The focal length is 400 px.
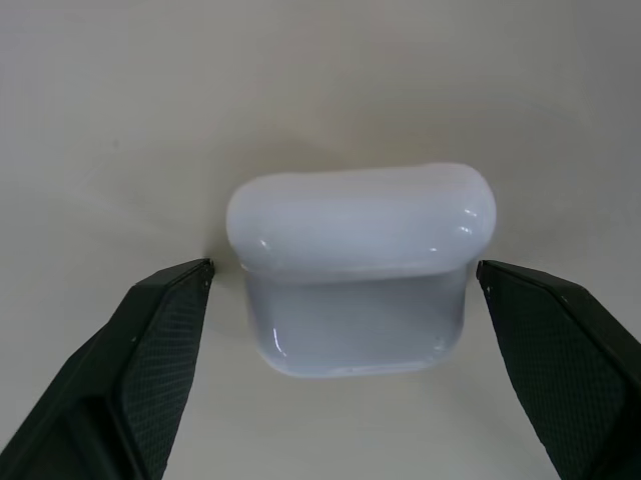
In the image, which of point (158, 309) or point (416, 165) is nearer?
point (158, 309)

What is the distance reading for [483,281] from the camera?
97mm

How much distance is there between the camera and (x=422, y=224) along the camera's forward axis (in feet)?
0.239

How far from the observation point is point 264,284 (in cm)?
8.7

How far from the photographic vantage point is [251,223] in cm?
7.8

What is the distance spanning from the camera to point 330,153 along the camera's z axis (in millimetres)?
97

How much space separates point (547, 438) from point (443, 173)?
0.054 meters

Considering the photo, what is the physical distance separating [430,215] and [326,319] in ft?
0.119

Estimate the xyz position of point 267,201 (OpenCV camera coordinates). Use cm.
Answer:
(-1.0, -0.8, 7.8)

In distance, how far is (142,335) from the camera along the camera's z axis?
6.2cm

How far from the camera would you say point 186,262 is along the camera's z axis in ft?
0.316

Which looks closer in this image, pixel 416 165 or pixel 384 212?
pixel 384 212

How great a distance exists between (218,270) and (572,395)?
83mm

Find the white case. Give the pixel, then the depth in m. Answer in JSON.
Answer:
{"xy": [361, 271], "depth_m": 0.075}

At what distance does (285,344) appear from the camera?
0.323 feet

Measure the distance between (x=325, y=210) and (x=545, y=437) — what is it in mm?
59

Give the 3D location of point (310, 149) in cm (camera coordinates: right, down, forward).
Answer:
(-0.2, -2.3, 9.7)

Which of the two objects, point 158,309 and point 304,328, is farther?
point 304,328
